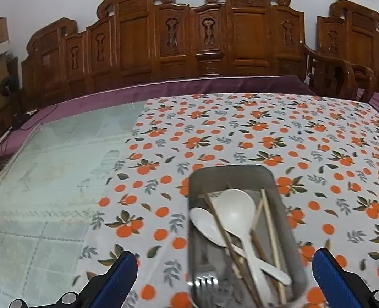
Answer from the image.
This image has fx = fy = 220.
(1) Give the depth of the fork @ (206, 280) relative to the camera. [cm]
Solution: about 22.1 cm
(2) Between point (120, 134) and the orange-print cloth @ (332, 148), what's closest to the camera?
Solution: the orange-print cloth @ (332, 148)
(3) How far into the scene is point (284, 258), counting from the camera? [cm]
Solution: about 24.0 cm
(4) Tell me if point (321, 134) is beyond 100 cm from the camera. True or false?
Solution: false
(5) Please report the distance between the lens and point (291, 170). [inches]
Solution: about 14.8 in
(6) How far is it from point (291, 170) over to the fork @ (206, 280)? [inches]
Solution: about 10.3 in
